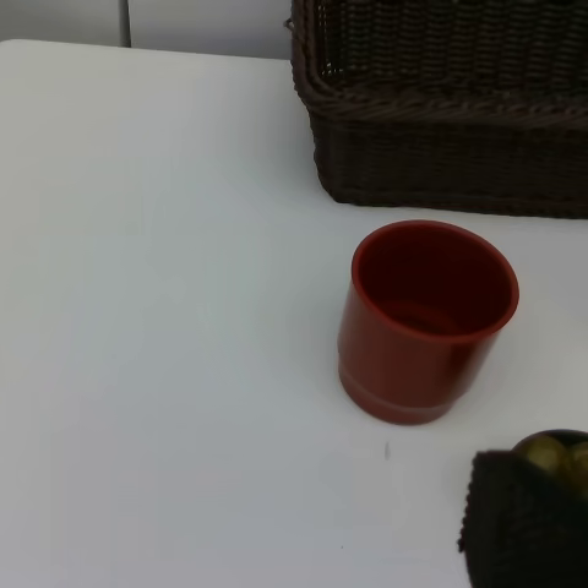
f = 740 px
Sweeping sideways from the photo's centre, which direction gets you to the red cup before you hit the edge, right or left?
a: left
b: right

b

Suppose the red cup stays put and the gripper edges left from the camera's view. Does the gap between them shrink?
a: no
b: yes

a

